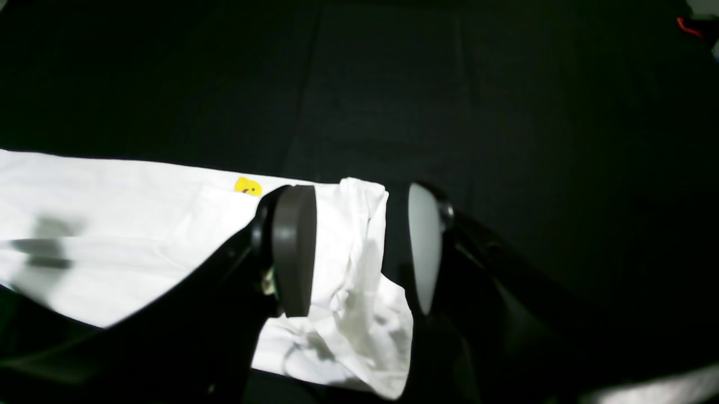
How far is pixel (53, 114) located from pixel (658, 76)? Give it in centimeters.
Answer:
The distance is about 83.4 centimeters.
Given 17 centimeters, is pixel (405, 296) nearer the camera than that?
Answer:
No.
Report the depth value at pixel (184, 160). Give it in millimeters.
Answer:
Pixel (184, 160) sits about 377 millimeters away.
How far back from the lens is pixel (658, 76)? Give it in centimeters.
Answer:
43.9 centimeters or so.
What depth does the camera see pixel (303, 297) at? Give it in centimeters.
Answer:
Roughly 8.9 centimeters.
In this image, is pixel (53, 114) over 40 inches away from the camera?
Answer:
No.
